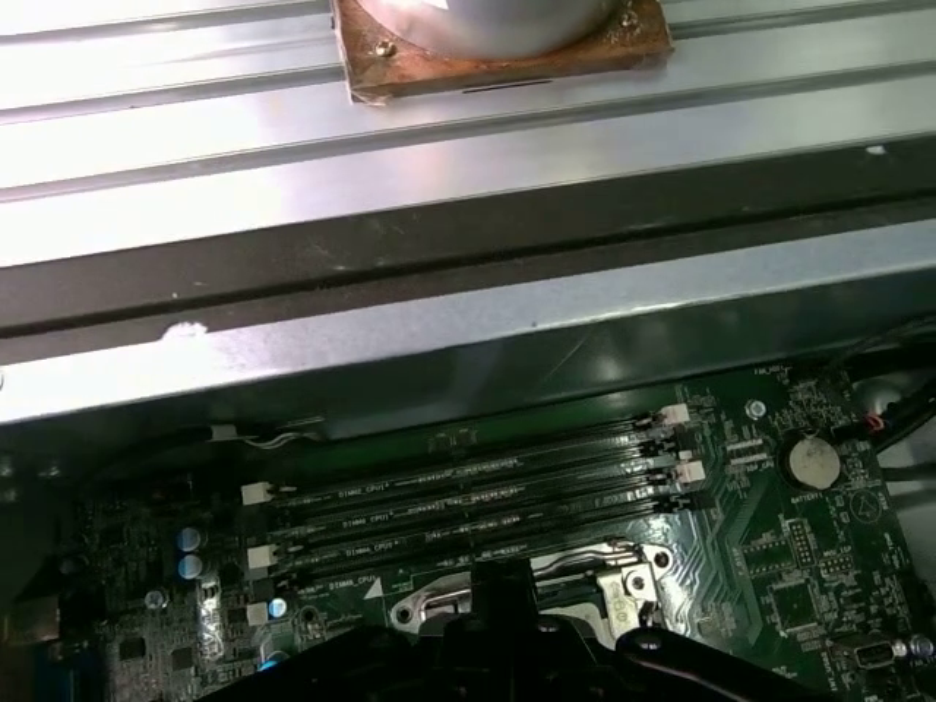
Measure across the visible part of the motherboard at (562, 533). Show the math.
Physical size ≈ 30.6 cm
Edges: (75, 533), (901, 533)
Apparent size = 901 - 75 = 826 px
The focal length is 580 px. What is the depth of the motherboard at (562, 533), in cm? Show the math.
Depth = focal length * physical size / apparent size = 580 * 30.6 / 826 = 21.5 cm
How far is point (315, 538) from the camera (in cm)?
20.5
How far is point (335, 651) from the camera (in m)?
0.101
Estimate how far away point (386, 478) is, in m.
0.212
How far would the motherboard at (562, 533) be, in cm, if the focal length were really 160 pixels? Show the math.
Depth = focal length * physical size / apparent size = 160 * 30.6 / 826 = 5.9 cm
